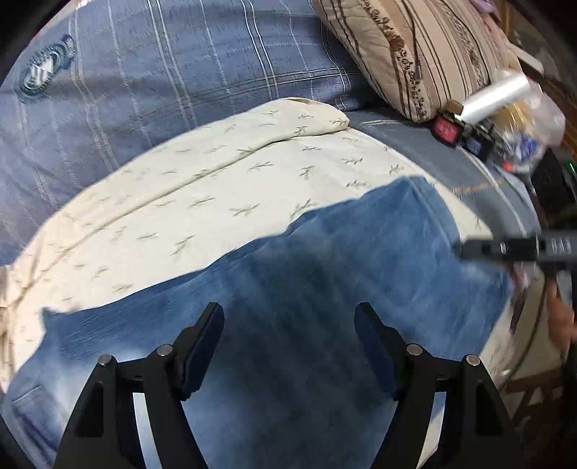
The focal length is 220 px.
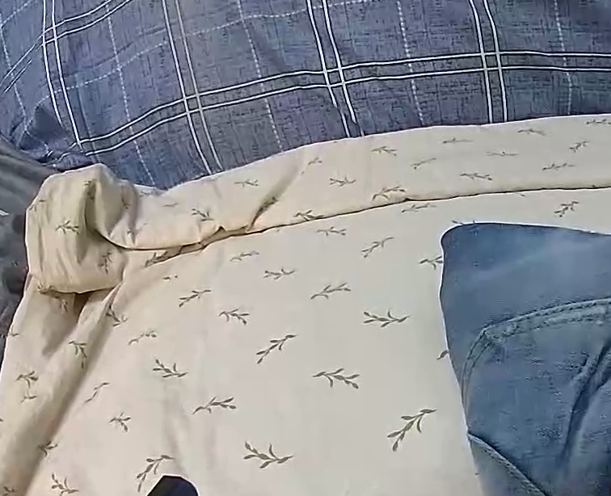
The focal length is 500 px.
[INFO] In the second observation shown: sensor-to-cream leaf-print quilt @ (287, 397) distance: 261 millimetres
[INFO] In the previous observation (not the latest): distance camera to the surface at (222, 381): 122 millimetres
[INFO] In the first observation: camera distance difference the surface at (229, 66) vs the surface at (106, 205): 36 millimetres
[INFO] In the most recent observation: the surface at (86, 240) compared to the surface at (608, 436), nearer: the surface at (608, 436)
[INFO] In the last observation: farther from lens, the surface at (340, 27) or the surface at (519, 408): the surface at (340, 27)
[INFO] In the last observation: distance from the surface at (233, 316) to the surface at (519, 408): 216 millimetres
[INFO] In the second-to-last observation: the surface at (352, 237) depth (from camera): 165 millimetres
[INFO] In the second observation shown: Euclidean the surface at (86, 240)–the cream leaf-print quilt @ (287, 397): 253 millimetres
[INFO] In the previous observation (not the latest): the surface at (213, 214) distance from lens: 209 millimetres
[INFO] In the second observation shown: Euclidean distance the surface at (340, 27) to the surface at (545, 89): 212 millimetres
